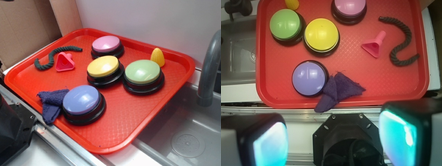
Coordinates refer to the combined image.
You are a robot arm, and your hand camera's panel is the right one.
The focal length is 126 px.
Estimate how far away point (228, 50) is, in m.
0.300
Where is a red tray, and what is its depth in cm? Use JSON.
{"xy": [383, 85], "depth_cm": 29.5}
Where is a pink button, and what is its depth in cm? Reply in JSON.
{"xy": [349, 4], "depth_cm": 27.5}
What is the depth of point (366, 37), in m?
0.302
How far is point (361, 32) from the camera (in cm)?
30.3
